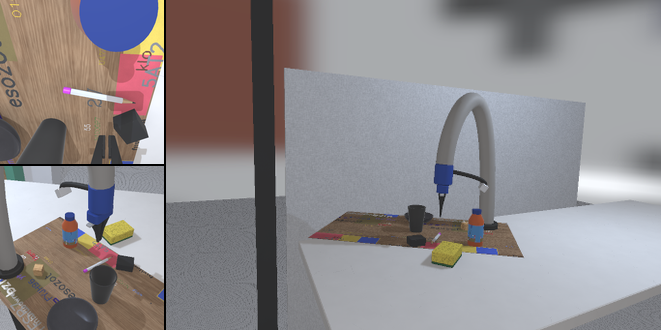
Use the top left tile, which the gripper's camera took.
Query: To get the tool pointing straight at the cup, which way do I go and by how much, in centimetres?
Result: left: 9 centimetres, down: 6 centimetres
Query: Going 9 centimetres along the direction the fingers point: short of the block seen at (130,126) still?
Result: no
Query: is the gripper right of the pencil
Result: yes
